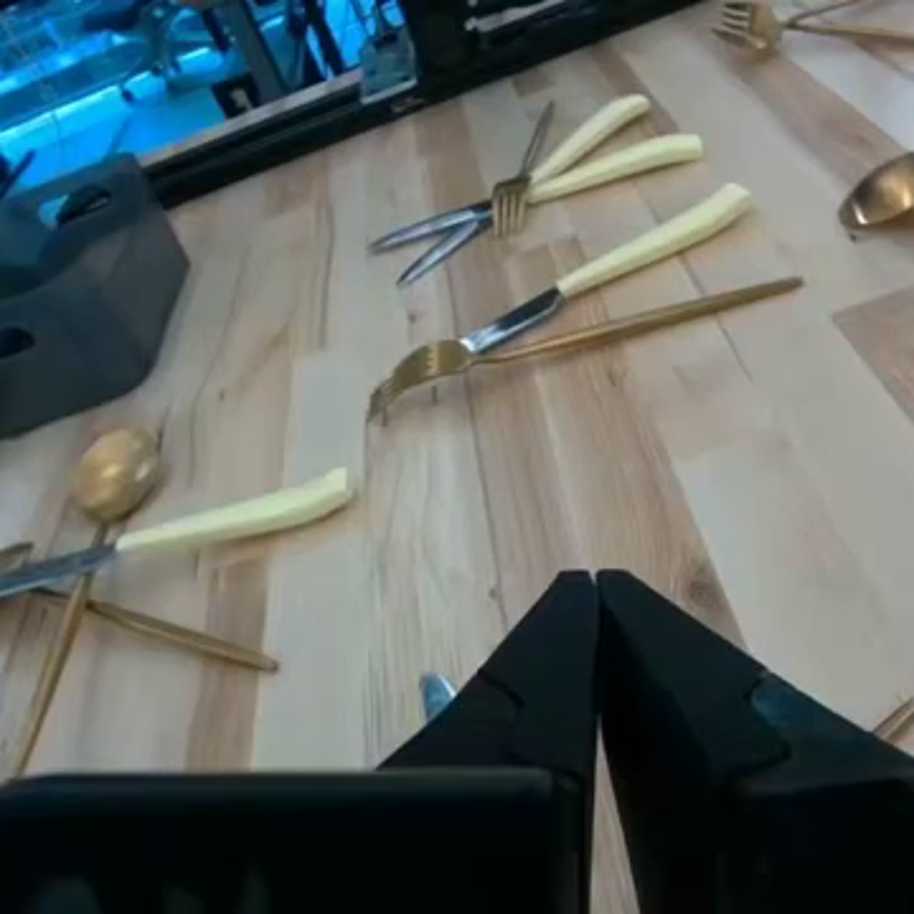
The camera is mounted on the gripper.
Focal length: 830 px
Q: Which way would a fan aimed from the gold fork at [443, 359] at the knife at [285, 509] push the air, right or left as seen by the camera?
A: left
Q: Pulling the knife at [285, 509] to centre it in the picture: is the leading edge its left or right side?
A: right
